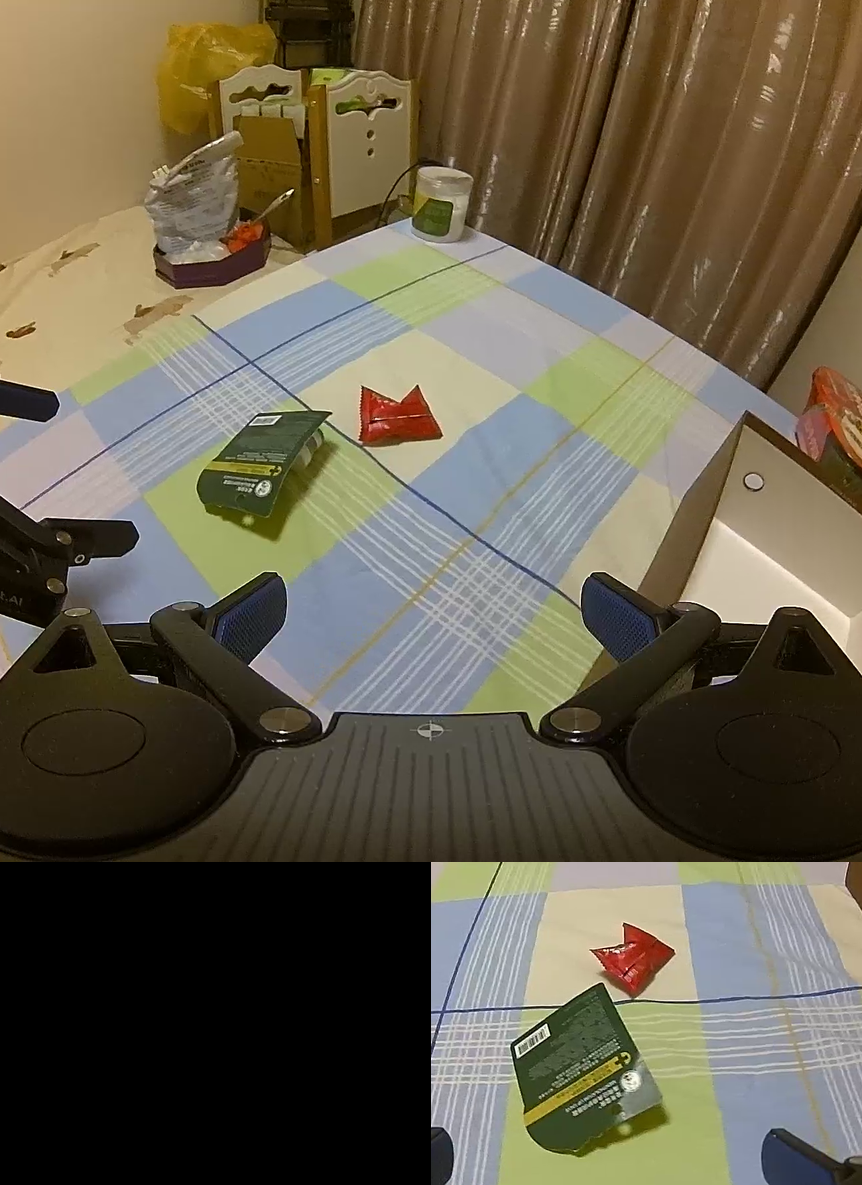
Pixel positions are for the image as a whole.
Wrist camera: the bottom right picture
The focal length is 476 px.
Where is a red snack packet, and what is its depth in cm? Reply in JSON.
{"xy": [632, 959], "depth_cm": 38.7}
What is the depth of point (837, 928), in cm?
43.1
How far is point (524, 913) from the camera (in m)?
0.48
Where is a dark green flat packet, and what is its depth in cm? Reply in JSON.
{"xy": [587, 1069], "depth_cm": 31.1}
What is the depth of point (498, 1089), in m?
0.33
